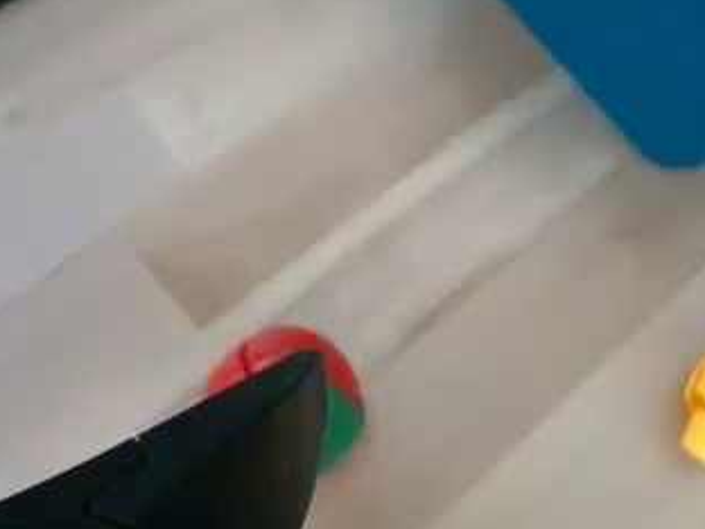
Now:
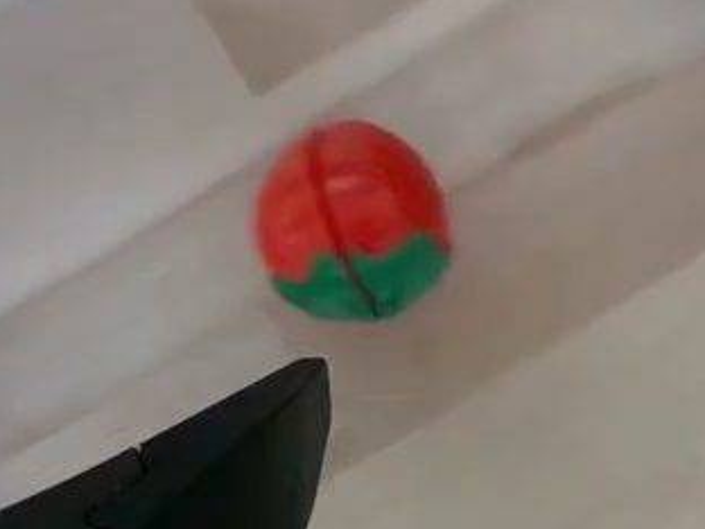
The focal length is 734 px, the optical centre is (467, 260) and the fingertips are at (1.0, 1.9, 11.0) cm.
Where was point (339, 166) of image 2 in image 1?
[262, 353]
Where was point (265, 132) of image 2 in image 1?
[210, 355]
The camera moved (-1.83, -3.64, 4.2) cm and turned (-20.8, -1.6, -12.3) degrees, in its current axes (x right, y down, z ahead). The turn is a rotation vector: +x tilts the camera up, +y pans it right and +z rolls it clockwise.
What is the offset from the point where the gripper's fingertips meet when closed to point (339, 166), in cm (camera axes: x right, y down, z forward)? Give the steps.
Same point in image 1: (262, 353)
Lens distortion: small
With the camera's turn undone = (262, 353) rotated by (20.8, 1.6, 12.3) degrees = (292, 40)
Disparity in y = 40 - 166 = -126 px
Pixels from centre = 40 - 260 = -220 px
Depth = (focal length · move down - pixels from centre · move ahead) / disparity = (734 · (-3.64) - (-220) · 4.2) / (-126) = (-2671.76 - (-924)) / (-126) = -1747.76 / (-126) = 13.9 cm
Right of the camera = (x - centre x) · depth / focal length = (339 - 467) · 13.9 / 734 = -2.4 cm
Down from the camera = (y - centre y) · depth / focal length = (166 - 260) · 13.9 / 734 = -1.8 cm
Offset = (right, down, depth) - fingertips = (-2.4, -1.8, 13.9) - (1.0, 1.9, 11.0) = (-3.4, -3.7, 2.9) cm
Is that point where the fingertips would close? no
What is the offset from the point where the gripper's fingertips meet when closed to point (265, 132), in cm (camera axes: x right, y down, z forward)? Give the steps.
Same point in image 1: (210, 355)
Lens distortion: small
With the camera's turn undone = (210, 355) rotated by (20.8, 1.6, 12.3) degrees = (239, 30)
Disparity in y = 30 - 132 = -102 px
Pixels from centre = 30 - 260 = -230 px
Depth = (focal length · move down - pixels from centre · move ahead) / disparity = (734 · (-3.64) - (-230) · 4.2) / (-102) = (-2671.76 - (-966)) / (-102) = -1705.76 / (-102) = 16.7 cm
Right of the camera = (x - centre x) · depth / focal length = (265 - 467) · 16.7 / 734 = -4.6 cm
Down from the camera = (y - centre y) · depth / focal length = (132 - 260) · 16.7 / 734 = -2.9 cm
Offset = (right, down, depth) - fingertips = (-4.6, -2.9, 16.7) - (1.0, 1.9, 11.0) = (-5.6, -4.8, 5.7) cm
Is that point where the fingertips would close? no
